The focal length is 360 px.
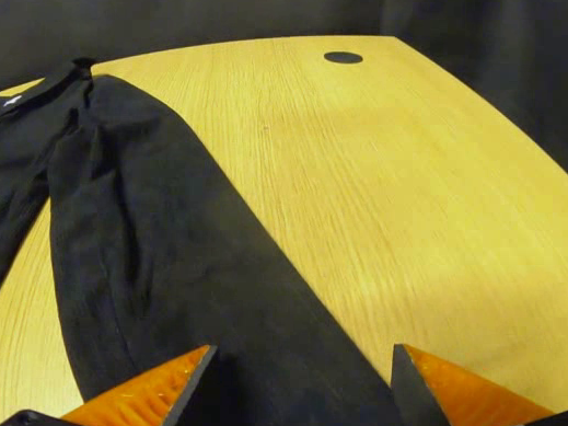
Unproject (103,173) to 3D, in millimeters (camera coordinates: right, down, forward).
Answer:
(-135, -36, 245)

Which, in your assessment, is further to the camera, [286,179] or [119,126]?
[119,126]

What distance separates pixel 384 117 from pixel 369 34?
1.487ft

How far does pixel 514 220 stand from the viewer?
0.211m

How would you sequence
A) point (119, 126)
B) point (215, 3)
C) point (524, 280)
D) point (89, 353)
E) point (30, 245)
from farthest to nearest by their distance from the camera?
point (215, 3), point (119, 126), point (30, 245), point (524, 280), point (89, 353)

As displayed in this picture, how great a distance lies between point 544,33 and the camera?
51.6cm

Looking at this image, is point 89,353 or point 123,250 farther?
point 123,250

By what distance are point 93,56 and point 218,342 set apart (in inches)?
27.08

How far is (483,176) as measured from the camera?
24.8 centimetres

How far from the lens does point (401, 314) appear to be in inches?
6.35

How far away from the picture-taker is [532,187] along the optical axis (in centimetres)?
23.9

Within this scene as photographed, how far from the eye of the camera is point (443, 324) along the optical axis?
155mm

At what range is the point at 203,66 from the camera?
458 millimetres

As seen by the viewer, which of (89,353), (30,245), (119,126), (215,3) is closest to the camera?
(89,353)

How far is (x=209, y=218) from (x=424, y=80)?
351 mm

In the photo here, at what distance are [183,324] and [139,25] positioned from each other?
64.9cm

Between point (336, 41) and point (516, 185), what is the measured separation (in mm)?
447

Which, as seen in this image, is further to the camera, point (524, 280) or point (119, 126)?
point (119, 126)

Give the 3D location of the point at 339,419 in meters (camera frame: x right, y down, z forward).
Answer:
(0.022, 0.094, 0.122)

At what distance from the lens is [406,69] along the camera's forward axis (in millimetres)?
437

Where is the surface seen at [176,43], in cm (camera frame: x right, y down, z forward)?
(-20.5, -36.9, 59.7)

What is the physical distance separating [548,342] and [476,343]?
4.7 centimetres

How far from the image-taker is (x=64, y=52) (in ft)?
1.804
